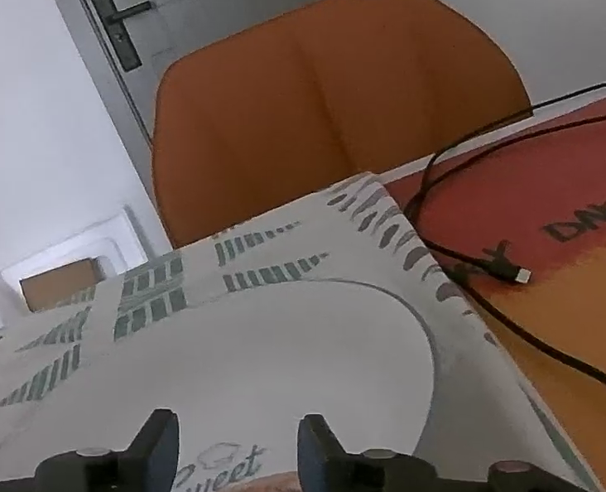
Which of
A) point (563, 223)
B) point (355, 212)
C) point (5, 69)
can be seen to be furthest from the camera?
point (5, 69)

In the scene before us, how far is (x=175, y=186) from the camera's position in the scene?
0.72 meters

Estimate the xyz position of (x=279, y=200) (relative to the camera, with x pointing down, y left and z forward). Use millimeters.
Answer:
(-56, 28, 757)

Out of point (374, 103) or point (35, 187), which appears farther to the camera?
point (35, 187)

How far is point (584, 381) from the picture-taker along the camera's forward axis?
0.748 ft

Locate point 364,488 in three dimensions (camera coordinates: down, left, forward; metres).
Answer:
(0.040, -0.011, 0.096)

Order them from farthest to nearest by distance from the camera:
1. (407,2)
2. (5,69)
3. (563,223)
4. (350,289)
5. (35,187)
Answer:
(35,187), (5,69), (407,2), (563,223), (350,289)

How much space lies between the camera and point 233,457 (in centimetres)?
25.5

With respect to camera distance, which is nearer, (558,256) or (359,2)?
(558,256)

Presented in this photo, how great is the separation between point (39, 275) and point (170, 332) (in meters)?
1.55

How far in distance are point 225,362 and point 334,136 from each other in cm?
53.8

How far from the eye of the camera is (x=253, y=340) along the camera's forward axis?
0.30 metres

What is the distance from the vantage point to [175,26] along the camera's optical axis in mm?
1586

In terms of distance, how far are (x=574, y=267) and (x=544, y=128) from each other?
0.776 ft

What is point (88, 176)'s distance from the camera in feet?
5.49

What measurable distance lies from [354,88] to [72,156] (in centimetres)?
112.2

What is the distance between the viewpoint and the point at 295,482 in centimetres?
19.9

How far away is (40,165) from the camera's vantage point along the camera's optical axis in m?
1.64

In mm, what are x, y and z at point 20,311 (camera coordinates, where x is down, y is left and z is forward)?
(187, 819, 1660)

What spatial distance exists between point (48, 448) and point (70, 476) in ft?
0.71

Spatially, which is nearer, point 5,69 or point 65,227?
point 5,69

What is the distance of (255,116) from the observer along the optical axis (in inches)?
30.16
